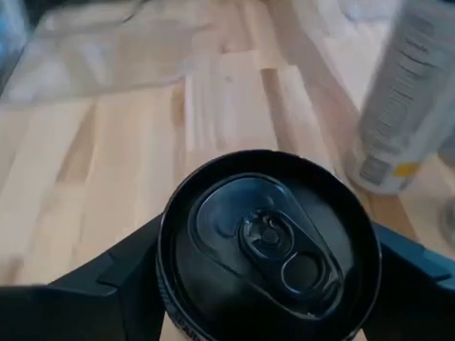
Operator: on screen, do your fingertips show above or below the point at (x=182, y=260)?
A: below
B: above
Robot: B
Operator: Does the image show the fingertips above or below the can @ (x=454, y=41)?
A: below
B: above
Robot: A
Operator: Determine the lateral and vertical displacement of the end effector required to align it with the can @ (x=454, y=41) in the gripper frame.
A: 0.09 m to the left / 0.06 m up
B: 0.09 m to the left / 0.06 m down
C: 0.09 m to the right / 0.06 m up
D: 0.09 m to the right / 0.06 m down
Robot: C
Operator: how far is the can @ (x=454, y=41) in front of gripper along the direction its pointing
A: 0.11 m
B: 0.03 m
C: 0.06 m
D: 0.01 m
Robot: C
